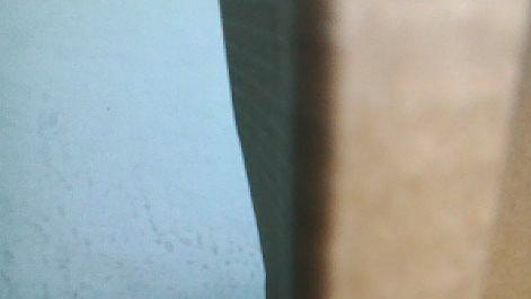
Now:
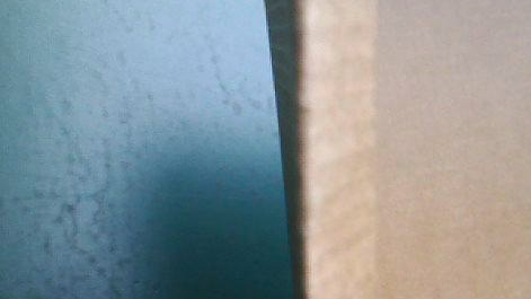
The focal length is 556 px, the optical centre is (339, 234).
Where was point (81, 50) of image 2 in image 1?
[25, 207]
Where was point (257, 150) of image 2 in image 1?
[188, 282]
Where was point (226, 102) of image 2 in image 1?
[157, 241]
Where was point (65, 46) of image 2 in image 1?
[11, 205]
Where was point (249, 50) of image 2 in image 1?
[178, 197]
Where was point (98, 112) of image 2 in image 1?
[39, 259]
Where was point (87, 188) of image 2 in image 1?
out of view
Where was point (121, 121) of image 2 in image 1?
[60, 265]
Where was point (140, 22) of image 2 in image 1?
[79, 180]
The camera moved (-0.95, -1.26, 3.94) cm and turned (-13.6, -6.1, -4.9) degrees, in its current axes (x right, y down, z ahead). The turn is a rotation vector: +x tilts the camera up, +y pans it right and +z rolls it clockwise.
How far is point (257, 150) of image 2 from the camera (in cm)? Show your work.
In image 1: (188, 282)
Lens distortion: small
Without the rotation = (188, 282) rotated by (13.6, 6.1, 4.9) degrees = (251, 139)
Shift in y = 139 − 150 = -11 px
Pixels from centre = 139 − 234 = -95 px
Depth = (focal length × move down − pixels from centre × move ahead) / shift = (556 × (-1.26) − (-95) × 3.94) / (-11) = (-700.56 − (-374.3)) / (-11) = -326.26 / (-11) = 29.7 cm
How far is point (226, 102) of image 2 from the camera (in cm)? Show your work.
In image 1: (157, 241)
Lens distortion: small
Without the rotation = (157, 241) rotated by (13.6, 6.1, 4.9) degrees = (222, 95)
Shift in y = 95 − 102 = -7 px, too small to triangulate
Depth by eye ≈ 30.0 cm
